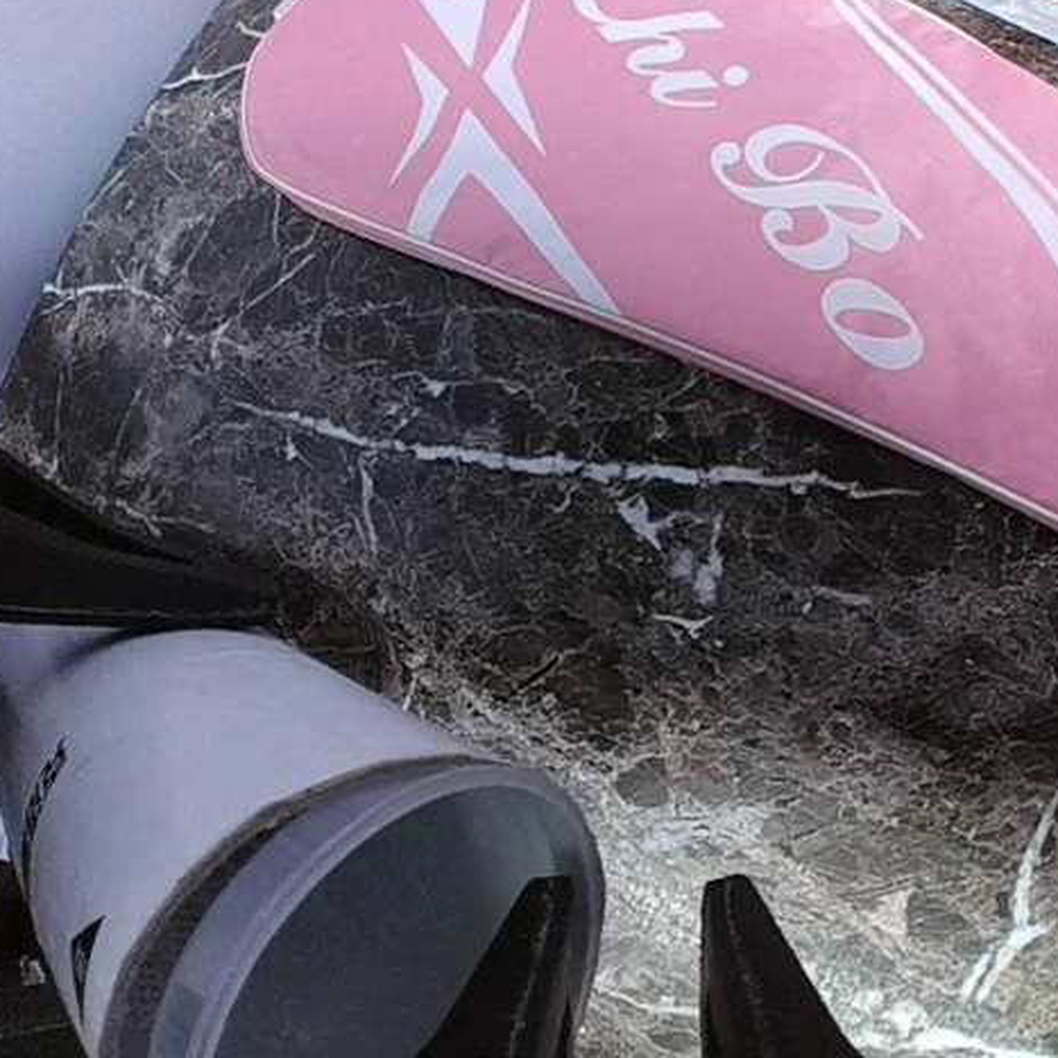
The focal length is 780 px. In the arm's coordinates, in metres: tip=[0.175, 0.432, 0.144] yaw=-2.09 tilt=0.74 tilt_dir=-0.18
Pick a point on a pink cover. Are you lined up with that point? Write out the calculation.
Pink cover: pixel (773, 175)
Where the gripper would land if lowered straight down: (769, 794)
Gap right in the picture ≈ 0.013 m
Gap up in the picture ≈ 0.202 m
Picture right, in the arm's axes = (cos(yaw), sin(yaw)) = (cos(-2.09), sin(-2.09)) = (-0.496, -0.868)
Picture up, in the arm's axes = (-sin(yaw), cos(yaw)) = (0.868, -0.496)
Move = gap right × picture right + gap up × picture up = 0.013 × (-0.496, -0.868) + 0.202 × (0.868, -0.496) = (0.169, -0.111) m
Goal = tip + move = (0.175, 0.432) + (0.169, -0.111) = (0.344, 0.321) m
Distance to move = √(0.169² + (-0.111)²) = 0.202 m
Lined up (within 0.02 m)? 0.202 ≥ 0.02, so no
